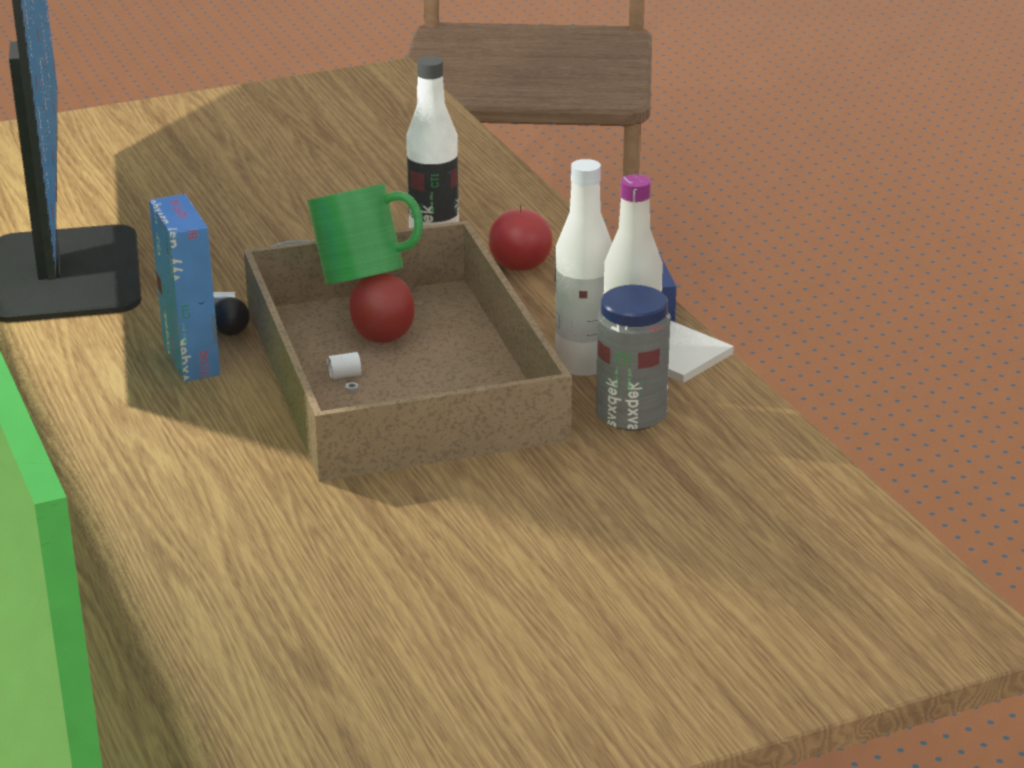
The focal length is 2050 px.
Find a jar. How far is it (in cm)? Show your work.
Location: (632, 357)
Edge pixels: (631, 430), (634, 285)
Size in pixels = sqrt((634 - 631)^2 + (430 - 285)^2) = 145 px
Real size: about 14.7 cm
Depth = focal length * real size / size in pixels = 2050 * 14.7 / 145 = 207.8 cm
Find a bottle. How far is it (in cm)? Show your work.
Location: (432, 149)
Edge pixels: (429, 56), (434, 224)
Size in pixels = sqrt((434 - 429)^2 + (224 - 56)^2) = 168 px
Real size: about 20.0 cm
Depth = focal length * real size / size in pixels = 2050 * 20.0 / 168 = 244.0 cm
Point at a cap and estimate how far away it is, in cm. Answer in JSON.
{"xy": [344, 365], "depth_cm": 216.9}
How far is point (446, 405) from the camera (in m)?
2.012
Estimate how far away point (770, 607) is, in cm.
182.8
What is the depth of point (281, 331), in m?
2.124
